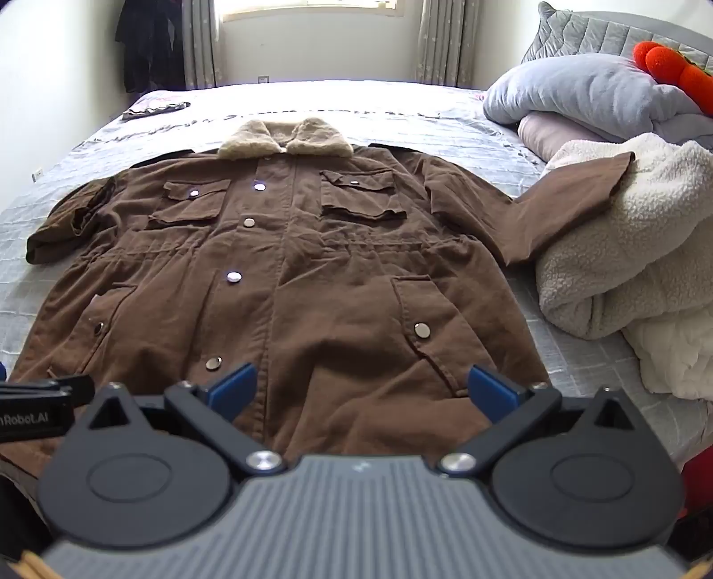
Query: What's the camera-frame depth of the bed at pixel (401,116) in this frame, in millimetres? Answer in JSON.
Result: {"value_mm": 905}
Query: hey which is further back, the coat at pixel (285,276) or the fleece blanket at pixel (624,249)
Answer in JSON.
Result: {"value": "coat"}
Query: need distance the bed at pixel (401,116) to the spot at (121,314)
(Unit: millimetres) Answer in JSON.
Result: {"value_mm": 914}
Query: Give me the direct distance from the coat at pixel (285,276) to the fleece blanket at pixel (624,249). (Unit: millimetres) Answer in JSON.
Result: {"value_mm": 339}
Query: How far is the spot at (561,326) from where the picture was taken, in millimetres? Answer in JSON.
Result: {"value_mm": 323}
